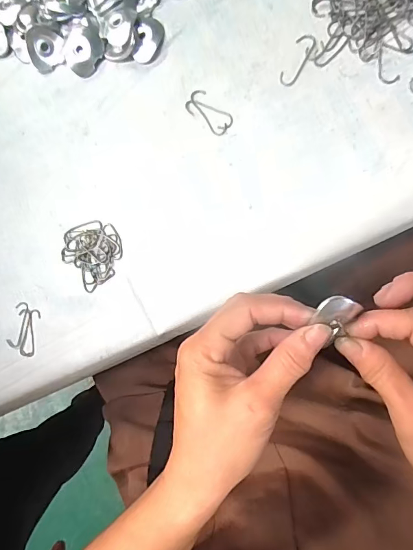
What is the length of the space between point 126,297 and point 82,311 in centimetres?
4.2

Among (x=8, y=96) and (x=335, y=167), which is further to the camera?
(x=8, y=96)

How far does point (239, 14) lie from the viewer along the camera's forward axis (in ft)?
1.07

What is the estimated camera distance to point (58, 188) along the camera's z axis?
34.8 cm

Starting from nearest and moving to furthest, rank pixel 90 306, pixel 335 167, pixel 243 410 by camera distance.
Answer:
pixel 243 410 → pixel 335 167 → pixel 90 306

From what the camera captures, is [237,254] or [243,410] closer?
[243,410]

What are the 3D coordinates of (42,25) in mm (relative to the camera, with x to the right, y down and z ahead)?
(-144, -220, 344)

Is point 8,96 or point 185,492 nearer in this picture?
point 185,492

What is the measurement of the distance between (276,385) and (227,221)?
0.16 m

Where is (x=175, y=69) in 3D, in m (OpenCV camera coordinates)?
(-0.027, -0.176, 0.334)

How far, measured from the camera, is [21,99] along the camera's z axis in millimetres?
356

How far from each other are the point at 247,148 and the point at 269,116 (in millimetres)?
31

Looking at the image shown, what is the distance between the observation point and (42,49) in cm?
34.8

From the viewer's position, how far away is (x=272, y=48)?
323 mm

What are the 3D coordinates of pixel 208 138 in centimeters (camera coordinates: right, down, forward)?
(0.2, -11.6, 33.2)

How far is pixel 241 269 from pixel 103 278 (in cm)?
12.1

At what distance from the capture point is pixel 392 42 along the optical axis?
307 millimetres

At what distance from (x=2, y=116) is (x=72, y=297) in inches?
7.03

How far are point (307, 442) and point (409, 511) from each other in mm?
90

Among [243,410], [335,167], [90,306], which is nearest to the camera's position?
[243,410]

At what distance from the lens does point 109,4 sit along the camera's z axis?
0.34m

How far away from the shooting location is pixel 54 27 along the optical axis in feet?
1.13

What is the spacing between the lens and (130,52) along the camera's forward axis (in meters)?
0.34
